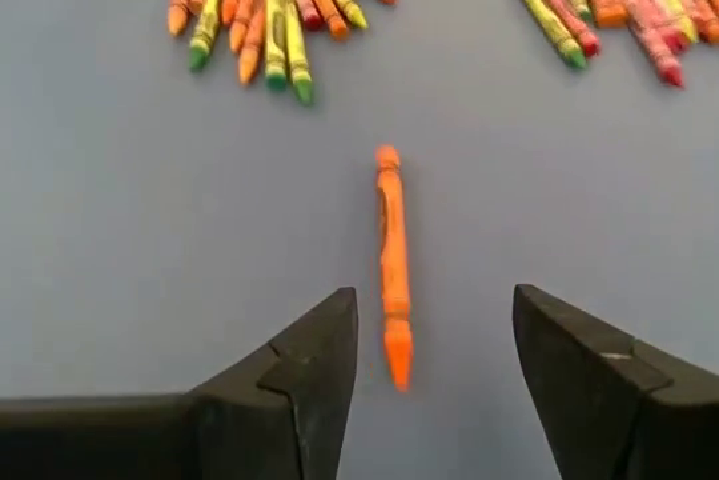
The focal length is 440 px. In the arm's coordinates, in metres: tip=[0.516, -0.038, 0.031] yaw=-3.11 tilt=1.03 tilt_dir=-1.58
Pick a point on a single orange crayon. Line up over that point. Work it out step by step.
Single orange crayon: pixel (392, 260)
Where the gripper would land: (420, 359)
Gap right in the image ≈ -0.009 m
Gap up in the image ≈ 0.031 m
Image right, in the arm's axes = (cos(yaw), sin(yaw)) = (cos(-3.11), sin(-3.11)) = (-1.000, -0.032)
Image up, in the arm's axes = (-sin(yaw), cos(yaw)) = (0.032, -1.000)
Move = gap right · image right + gap up · image up = -0.009 · (-1.000, -0.032) + 0.031 · (0.032, -1.000) = (0.010, -0.031) m
Goal = tip + move = (0.516, -0.038) + (0.010, -0.031) = (0.526, -0.069) m
Length of the move = √(0.010² + (-0.031)²) = 0.033 m
Lined up before the move (within 0.02 m)? 0.033 ≥ 0.02, so no
